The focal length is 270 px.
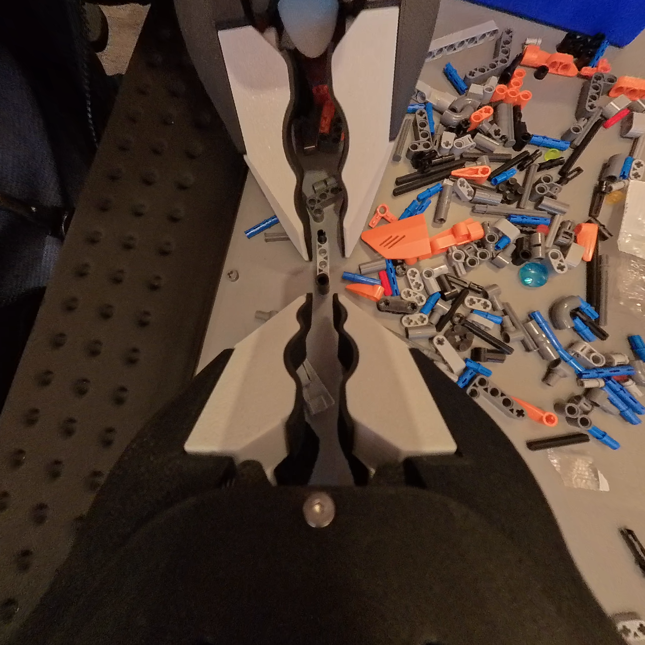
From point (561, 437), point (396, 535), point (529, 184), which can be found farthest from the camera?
point (529, 184)

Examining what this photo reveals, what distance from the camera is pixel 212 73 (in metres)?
0.109

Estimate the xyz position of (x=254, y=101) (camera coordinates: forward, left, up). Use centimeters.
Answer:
(11.5, 2.9, 9.3)

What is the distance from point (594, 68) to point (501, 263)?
15.5 cm

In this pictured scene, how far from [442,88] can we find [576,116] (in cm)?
9.1

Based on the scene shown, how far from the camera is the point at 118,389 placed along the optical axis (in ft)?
0.486

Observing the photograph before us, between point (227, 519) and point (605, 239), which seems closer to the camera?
point (227, 519)

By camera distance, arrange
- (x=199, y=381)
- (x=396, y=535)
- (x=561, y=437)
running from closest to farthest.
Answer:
(x=396, y=535)
(x=199, y=381)
(x=561, y=437)

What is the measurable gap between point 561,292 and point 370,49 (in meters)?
0.164

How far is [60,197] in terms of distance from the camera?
18.4 centimetres

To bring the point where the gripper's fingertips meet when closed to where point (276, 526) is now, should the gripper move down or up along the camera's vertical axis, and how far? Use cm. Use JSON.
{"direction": "down", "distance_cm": 5.0}

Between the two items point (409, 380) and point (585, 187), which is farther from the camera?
point (585, 187)

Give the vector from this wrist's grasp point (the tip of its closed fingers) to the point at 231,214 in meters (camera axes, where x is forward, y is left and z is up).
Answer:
(0.027, 0.061, 0.057)

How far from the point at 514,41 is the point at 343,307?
0.249m

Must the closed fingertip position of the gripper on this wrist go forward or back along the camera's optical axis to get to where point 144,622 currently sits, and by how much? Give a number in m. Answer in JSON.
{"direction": "back", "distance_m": 0.115}

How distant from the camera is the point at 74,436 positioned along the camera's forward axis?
0.145 metres

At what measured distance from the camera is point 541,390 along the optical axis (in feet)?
0.509

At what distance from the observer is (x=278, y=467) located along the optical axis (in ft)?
0.510

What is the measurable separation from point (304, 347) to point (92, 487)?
0.452 feet

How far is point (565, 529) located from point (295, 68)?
0.258 m

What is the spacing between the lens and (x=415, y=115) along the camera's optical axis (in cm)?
18.4

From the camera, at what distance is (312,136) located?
0.187 meters

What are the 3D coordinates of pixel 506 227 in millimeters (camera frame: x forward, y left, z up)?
(165, -112, 58)

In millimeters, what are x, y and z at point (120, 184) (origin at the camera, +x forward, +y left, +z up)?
(170, 127, 87)

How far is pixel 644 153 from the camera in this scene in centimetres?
17.6

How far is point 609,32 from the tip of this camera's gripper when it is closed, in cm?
26.9
